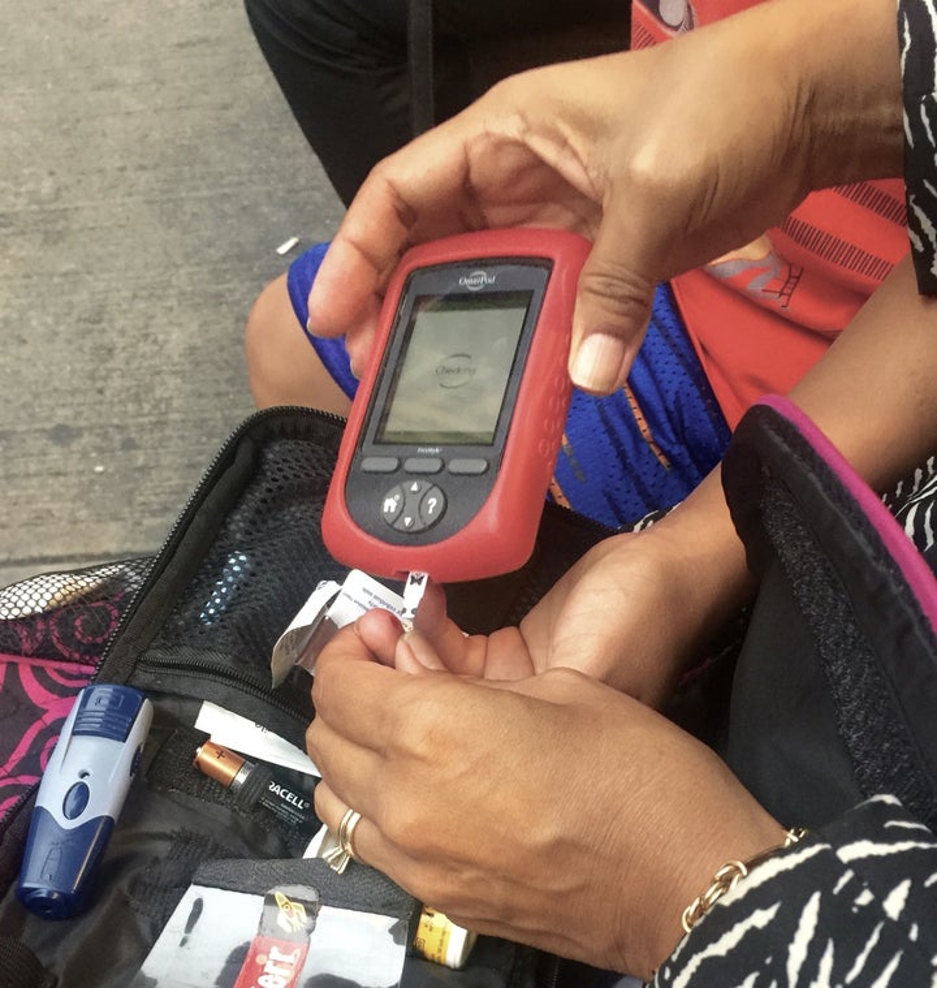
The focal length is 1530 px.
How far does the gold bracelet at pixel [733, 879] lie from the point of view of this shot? Close to 17.3 in.
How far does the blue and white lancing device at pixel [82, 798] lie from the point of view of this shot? Close to 22.0 in.
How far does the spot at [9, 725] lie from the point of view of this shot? Close to 24.4 in.
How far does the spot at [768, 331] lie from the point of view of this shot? Close to 25.6 in.
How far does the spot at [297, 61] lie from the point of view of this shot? Close to 32.4 in.
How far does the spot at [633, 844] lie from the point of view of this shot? Close to 18.5 in.
